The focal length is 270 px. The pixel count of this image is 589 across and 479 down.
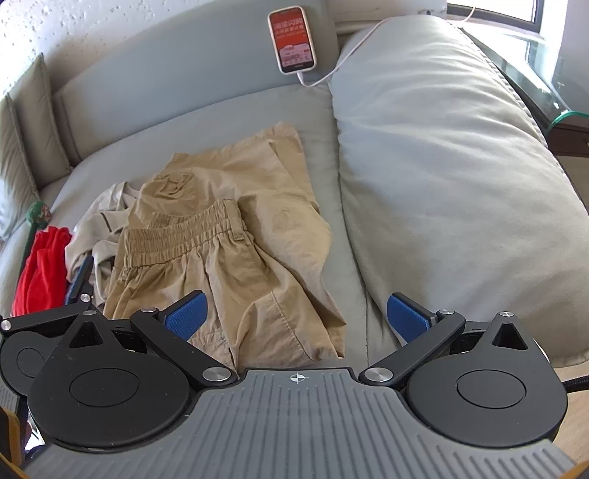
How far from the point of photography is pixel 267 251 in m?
0.274

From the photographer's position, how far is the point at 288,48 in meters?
0.504

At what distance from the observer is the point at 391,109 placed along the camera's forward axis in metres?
0.349

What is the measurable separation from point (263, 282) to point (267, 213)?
0.073 meters

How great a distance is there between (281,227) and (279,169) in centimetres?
12.1

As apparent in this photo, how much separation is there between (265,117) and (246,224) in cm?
29.1

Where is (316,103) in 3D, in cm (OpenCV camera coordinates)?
(3.0, -25.7, 49.7)

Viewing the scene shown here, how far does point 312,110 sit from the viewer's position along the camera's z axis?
0.485 metres

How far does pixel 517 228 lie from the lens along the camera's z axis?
20.0cm

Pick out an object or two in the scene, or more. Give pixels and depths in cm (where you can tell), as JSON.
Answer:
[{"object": "white cable", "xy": [331, 70]}, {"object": "phone", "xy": [293, 39], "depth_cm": 49.2}, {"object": "tan shorts", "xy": [236, 258], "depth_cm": 26.7}, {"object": "red garment", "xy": [41, 269]}, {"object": "large pale cushion", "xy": [442, 166], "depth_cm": 27.0}, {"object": "grey sofa seat", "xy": [320, 111], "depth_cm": 48.4}]

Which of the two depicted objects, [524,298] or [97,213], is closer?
[524,298]

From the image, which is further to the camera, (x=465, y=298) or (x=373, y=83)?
(x=373, y=83)

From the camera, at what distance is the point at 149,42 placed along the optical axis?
502mm

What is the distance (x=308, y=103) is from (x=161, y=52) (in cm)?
42.7

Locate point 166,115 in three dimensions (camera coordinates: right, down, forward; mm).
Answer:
(-357, -317, 620)

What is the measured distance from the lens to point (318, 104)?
49.5 centimetres

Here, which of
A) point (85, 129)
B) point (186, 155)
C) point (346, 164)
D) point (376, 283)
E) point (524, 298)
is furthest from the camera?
point (85, 129)

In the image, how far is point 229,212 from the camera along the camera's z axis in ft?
0.962
